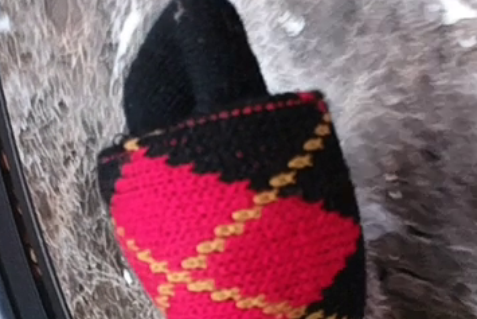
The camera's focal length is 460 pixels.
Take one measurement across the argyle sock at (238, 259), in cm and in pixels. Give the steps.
True span ≈ 3.3 cm
Endpoints: (146, 291), (360, 217)
Span in the image = √((360 − 146)² + (291 − 217)²) = 226 px
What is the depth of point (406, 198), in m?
0.118
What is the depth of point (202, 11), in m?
0.067
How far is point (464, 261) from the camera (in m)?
0.112
